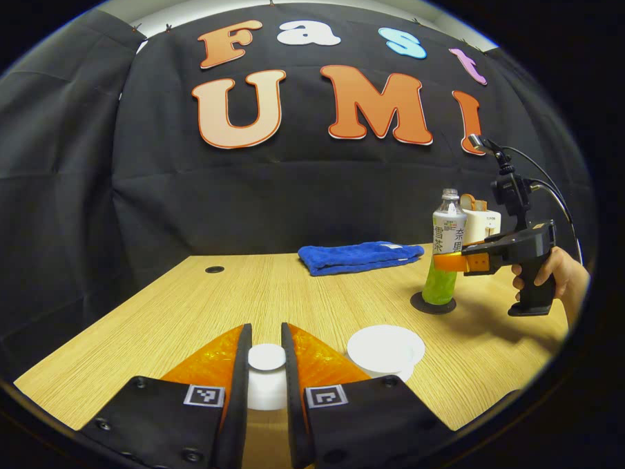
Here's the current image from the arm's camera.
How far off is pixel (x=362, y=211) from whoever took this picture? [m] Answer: 0.696
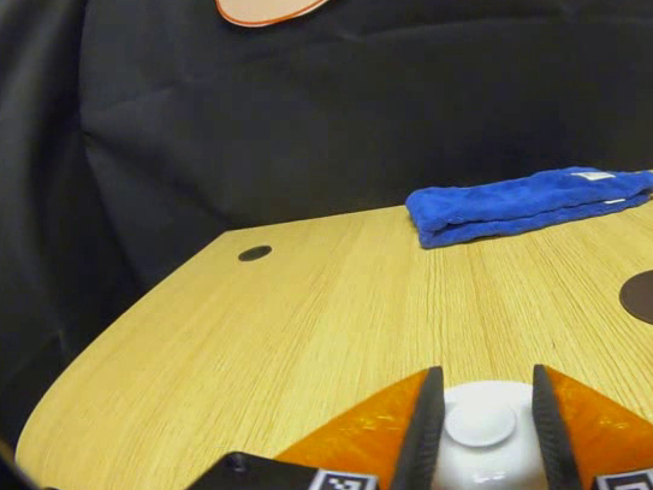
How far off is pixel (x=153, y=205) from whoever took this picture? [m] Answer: 0.726
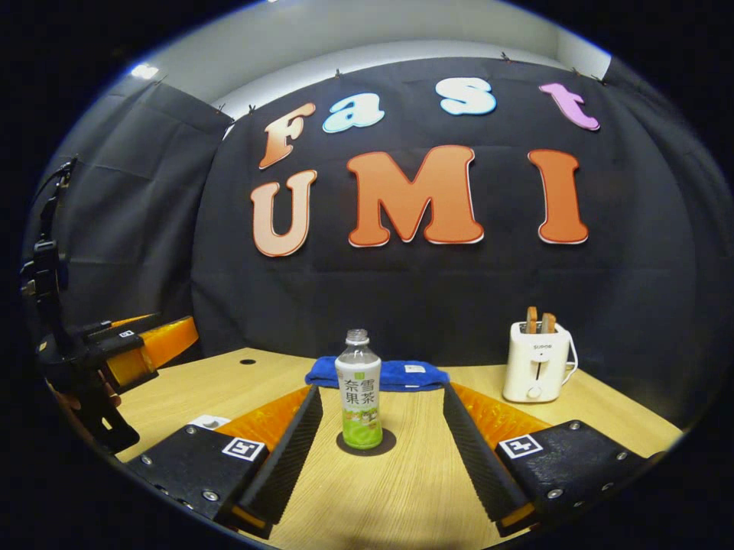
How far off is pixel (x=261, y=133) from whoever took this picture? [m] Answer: 0.891
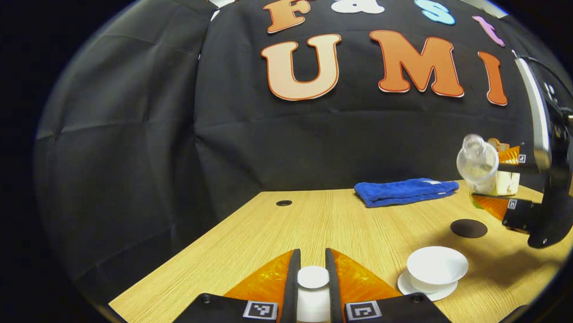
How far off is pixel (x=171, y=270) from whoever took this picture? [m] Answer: 0.236
